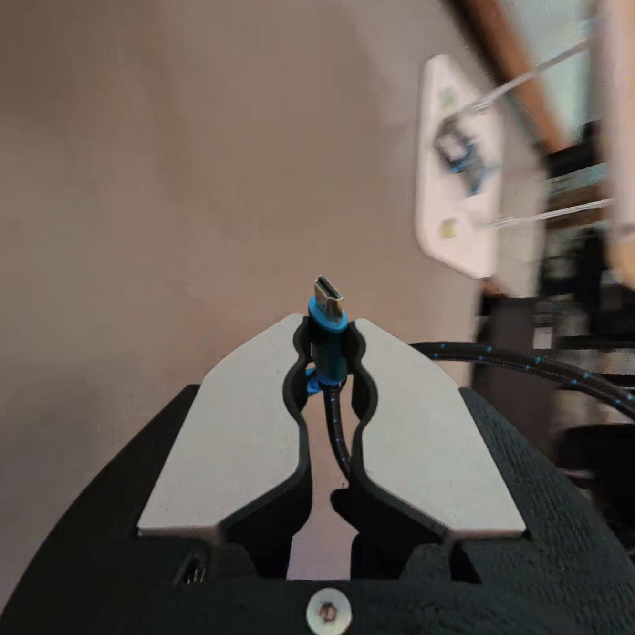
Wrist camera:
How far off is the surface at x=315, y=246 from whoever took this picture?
0.315 meters
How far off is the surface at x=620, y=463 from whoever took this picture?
1.384 meters
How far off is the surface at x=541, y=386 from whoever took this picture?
0.514 meters
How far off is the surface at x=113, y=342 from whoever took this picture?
0.213 meters
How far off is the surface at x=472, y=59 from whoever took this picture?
0.514 meters
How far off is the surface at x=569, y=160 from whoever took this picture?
0.671 meters
